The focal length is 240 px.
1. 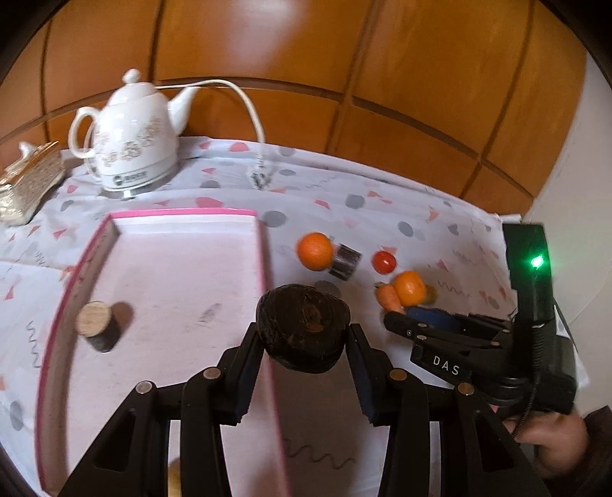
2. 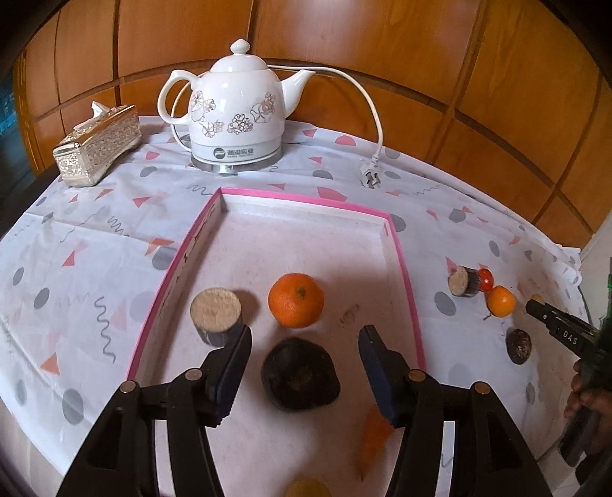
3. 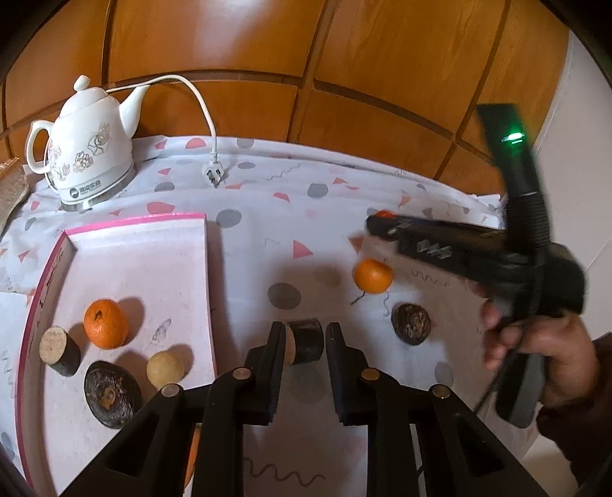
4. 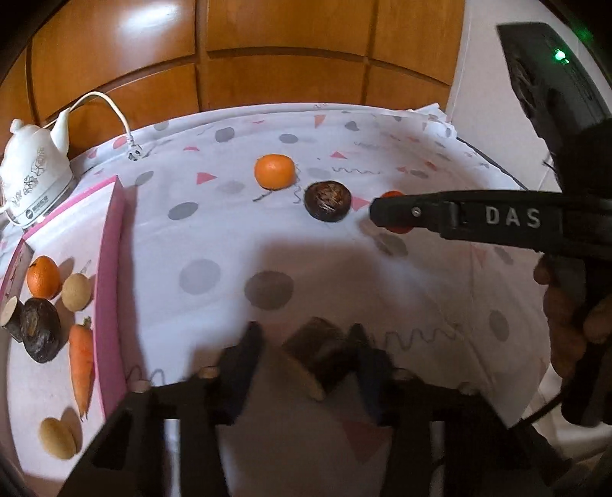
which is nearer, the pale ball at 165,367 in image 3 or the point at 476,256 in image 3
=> point at 476,256 in image 3
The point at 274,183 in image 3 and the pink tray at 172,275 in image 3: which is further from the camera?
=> point at 274,183 in image 3
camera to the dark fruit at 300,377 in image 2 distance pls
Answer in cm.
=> 12.5
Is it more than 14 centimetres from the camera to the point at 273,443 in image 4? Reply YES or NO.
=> NO
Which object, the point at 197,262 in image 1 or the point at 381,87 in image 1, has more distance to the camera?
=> point at 381,87 in image 1
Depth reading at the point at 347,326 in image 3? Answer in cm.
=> 20.8
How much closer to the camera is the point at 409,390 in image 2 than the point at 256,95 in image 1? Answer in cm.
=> 26.6
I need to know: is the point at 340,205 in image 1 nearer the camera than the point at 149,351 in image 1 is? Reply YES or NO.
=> NO
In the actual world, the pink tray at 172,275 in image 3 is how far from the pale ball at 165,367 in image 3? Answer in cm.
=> 9.6
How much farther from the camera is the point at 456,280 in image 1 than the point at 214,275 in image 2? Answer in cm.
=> 12.0
